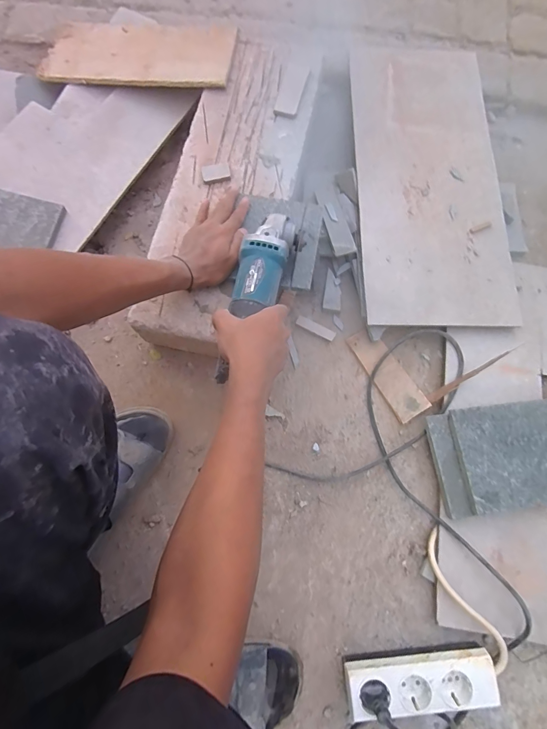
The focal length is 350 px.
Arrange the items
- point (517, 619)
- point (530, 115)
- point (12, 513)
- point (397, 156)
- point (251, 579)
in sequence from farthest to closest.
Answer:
point (530, 115) → point (397, 156) → point (517, 619) → point (251, 579) → point (12, 513)

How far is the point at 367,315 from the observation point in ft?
1.912

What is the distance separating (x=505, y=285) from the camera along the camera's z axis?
0.616 m

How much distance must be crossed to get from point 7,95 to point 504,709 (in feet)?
4.153

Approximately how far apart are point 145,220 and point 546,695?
98.3 centimetres

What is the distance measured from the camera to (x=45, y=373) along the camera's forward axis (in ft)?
0.601

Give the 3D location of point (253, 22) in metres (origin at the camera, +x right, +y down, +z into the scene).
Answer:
(-0.043, -0.736, 0.761)

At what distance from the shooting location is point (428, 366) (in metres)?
0.610

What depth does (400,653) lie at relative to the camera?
490 millimetres

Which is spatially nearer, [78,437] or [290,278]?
[78,437]

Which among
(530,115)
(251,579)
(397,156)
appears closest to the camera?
(251,579)

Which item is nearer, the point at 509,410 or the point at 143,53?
the point at 509,410

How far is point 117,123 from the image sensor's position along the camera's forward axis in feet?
2.095

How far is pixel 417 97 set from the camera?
0.706m

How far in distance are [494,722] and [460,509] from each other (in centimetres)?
27.9

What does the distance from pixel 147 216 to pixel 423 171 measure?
53.1 cm

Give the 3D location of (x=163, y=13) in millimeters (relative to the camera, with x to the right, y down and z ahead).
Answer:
(-230, -735, 740)

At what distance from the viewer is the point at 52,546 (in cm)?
21.0

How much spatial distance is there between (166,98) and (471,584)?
94.1 centimetres

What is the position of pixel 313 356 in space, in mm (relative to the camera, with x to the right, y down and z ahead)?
(69, -13, 614)

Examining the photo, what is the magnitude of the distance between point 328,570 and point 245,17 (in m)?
1.096

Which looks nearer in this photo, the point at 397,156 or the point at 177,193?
the point at 177,193

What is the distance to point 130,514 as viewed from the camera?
550 mm
